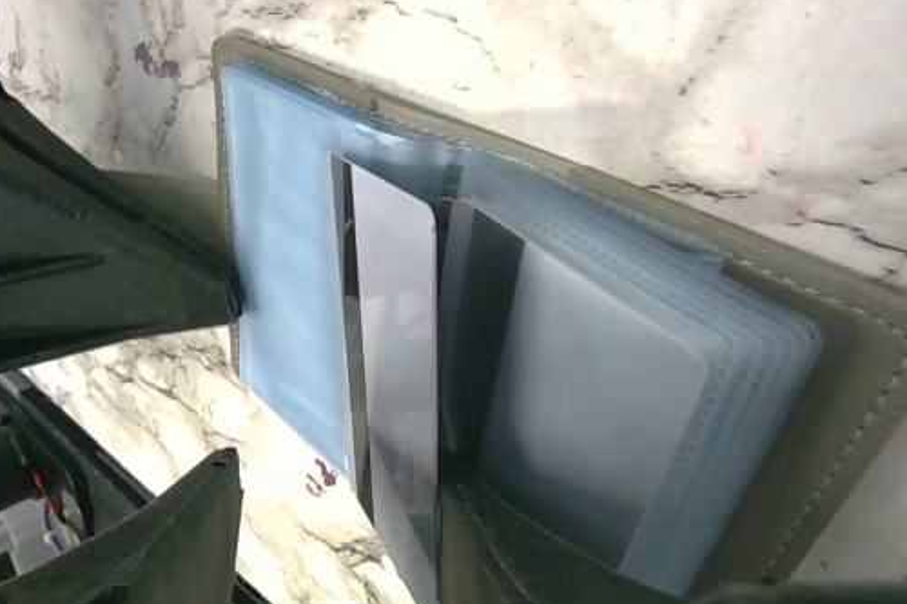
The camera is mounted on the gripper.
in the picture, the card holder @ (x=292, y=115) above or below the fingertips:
above
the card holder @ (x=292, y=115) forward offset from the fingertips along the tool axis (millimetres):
56
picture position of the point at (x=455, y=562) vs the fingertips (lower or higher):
lower
